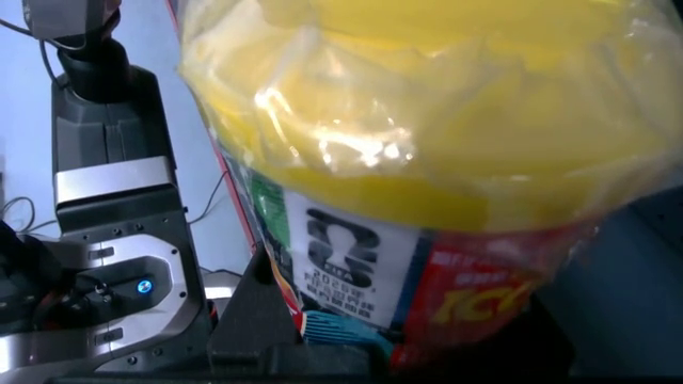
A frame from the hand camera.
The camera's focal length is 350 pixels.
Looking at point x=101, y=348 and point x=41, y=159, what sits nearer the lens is point x=101, y=348.
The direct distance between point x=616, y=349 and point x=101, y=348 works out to 48.3 centimeters.
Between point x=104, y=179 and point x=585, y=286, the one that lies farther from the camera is point x=104, y=179.
